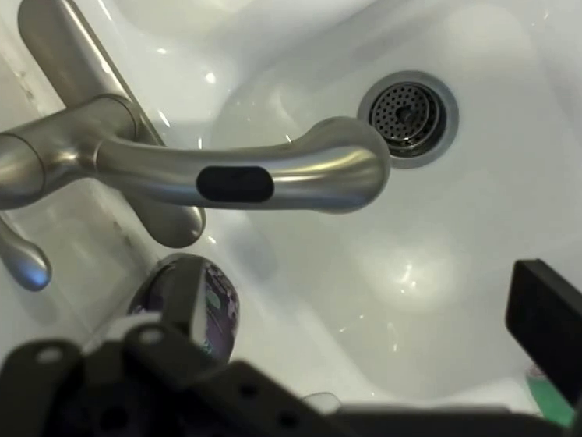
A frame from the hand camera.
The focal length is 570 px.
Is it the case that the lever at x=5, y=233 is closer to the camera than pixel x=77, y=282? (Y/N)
Y

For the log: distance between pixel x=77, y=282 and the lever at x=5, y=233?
About 18.0 cm

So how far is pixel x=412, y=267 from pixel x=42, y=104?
About 46.6 cm

